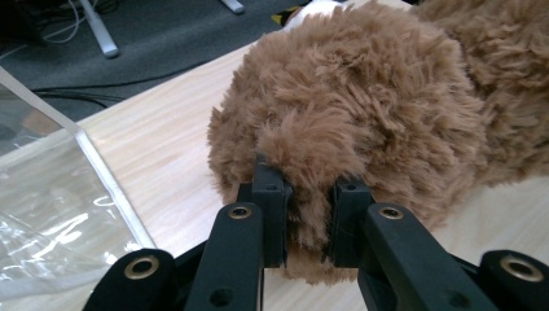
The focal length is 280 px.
**Question:** At what distance from the camera does the point at <101, 125> appear? (Unit: centimeters) Round it.
**Answer:** 32 cm.

**Question:** What's the range from the camera to the point at <95, 274>? (Unit: centimeters) Round it.
**Answer:** 23 cm.

**Question:** Camera-wise, the point at <416, 144> or the point at <207, 117>, which is closer?
**Answer:** The point at <416, 144>.

**Question:** What's the camera depth reading for the point at <317, 259>? (Unit: centimeters) Round it.
**Answer:** 9 cm.

**Question:** Where along the depth axis is the point at <123, 84>, counting from the camera? (Unit: centimeters) Round it.
**Answer:** 132 cm.

**Question:** How far back from the lens is the point at <21, 23>? (Unit: centimeters) Round it.
**Answer:** 136 cm.

**Question:** What's the 3D distance the point at <101, 125> to the point at <207, 117>? (Unit: centimeters) Round it.
**Answer:** 12 cm.

